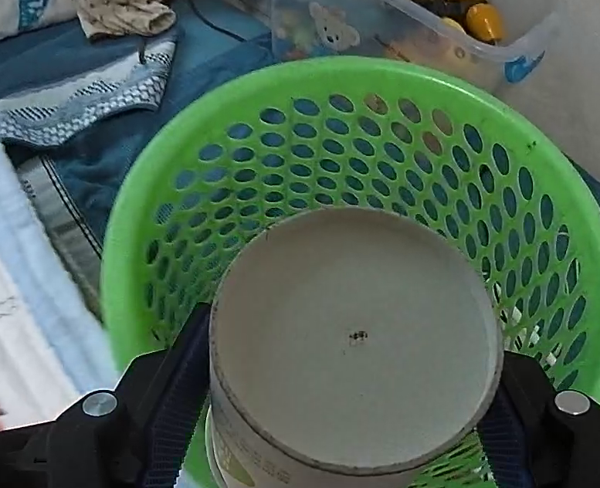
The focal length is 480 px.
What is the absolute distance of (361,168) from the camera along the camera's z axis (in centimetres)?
35.0

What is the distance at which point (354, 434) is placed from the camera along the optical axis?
0.232ft

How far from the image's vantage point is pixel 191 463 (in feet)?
0.547

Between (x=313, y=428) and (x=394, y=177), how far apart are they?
299 mm

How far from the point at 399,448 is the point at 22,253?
233 millimetres

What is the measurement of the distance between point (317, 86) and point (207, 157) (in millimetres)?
81

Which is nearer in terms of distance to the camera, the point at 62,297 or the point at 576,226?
the point at 62,297

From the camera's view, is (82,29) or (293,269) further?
(82,29)

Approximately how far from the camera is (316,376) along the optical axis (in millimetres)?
78

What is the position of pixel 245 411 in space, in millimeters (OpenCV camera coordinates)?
(-9, 27, 73)

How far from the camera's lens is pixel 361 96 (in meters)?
0.294

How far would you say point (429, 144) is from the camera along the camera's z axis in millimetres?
316

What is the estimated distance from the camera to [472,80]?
22.85 inches

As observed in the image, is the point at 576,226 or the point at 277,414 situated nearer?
the point at 277,414

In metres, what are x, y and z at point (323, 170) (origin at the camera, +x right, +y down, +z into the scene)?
(0.017, -0.054, 0.347)

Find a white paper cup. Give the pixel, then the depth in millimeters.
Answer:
(352, 361), 79 millimeters

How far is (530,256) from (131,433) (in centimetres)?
28.4

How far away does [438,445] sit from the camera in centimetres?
6.7
